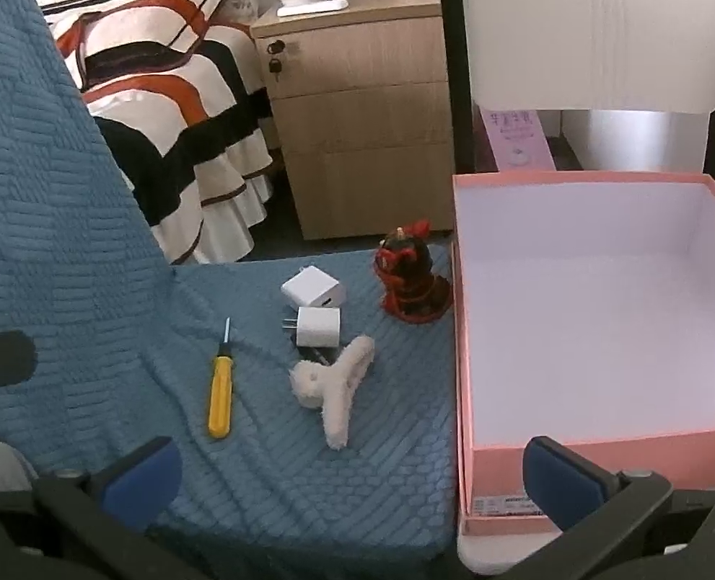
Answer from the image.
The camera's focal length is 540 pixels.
### Not the pixel distance, the real one: how far is the surface at (313, 457) from the surface at (566, 149)? Roughly is fine.
131 centimeters

### Which is farther away in this picture, the surface at (566, 149) or the surface at (523, 505)?
the surface at (566, 149)

### How far away does the surface at (568, 413) sit from the point where this was shot? Roughly is fine.
43 centimeters

### From the camera, how far is the surface at (222, 464)? Roughly is fine.
45 centimeters

### If you measured from the camera, would the surface at (641, 309) or the surface at (400, 72) be closer?
the surface at (641, 309)

### Camera-to-surface at (313, 457) range? Roughly is fine.
44 centimeters

